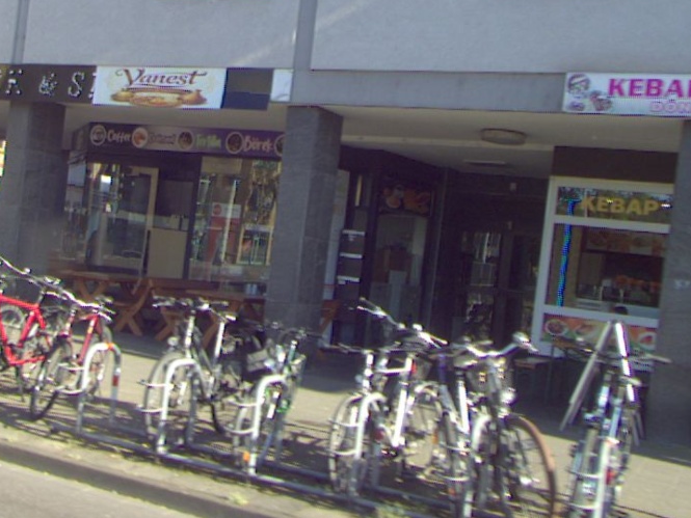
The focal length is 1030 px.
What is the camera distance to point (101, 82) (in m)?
13.3

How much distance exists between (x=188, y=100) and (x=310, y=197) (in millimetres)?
2029

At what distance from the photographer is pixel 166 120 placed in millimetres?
15391

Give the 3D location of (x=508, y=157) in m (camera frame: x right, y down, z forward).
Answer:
(2.21, -1.37, 14.90)

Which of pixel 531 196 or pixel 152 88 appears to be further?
pixel 531 196

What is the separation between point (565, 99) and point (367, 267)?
494 centimetres

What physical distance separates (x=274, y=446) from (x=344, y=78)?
605 cm

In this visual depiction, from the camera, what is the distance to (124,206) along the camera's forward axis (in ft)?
54.3

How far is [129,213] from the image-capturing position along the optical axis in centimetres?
1664

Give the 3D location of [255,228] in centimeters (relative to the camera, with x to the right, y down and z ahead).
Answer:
(-141, -44, 1559)

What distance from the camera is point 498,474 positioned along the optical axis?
638 centimetres

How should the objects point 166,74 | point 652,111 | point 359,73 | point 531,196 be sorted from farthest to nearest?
point 531,196 → point 166,74 → point 359,73 → point 652,111

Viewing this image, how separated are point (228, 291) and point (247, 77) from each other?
4.06m

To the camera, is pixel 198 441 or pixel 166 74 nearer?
pixel 198 441

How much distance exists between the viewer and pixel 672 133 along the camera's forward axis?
1183 cm

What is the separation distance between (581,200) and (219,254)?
555 cm

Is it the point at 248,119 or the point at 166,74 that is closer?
the point at 166,74

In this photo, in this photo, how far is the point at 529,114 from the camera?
37.5 feet

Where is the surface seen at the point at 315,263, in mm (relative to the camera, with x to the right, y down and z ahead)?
(-399, 45, 12567)

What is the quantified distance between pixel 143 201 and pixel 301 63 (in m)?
8.39

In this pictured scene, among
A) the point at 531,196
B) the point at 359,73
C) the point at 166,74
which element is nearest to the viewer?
the point at 359,73

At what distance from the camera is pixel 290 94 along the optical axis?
12295mm

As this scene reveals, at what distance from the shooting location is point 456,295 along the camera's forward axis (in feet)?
58.8
